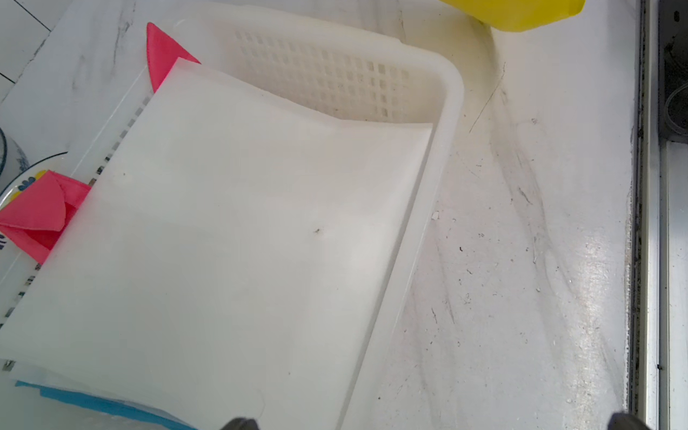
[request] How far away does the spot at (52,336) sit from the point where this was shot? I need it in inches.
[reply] About 11 in.
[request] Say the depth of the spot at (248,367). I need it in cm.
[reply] About 24 cm.
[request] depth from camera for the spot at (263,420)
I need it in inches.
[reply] About 9 in.
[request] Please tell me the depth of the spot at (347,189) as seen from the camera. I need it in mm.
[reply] About 262 mm.
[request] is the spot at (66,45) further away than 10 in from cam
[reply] Yes.
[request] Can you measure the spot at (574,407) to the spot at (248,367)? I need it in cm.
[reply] About 25 cm.
